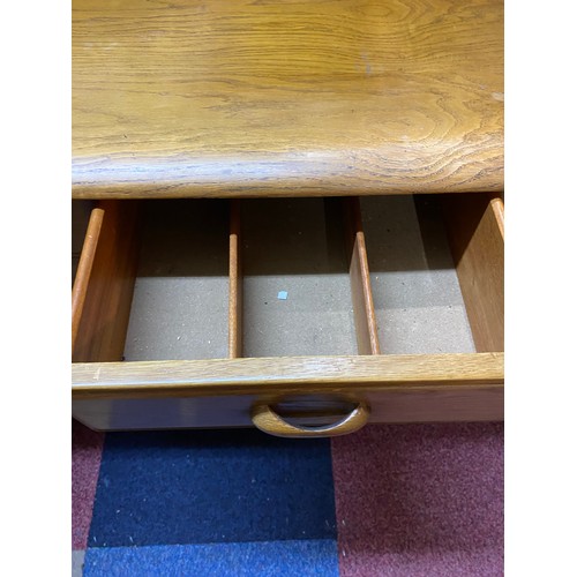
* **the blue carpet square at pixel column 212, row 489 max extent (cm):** 49
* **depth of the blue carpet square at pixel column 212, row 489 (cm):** 164
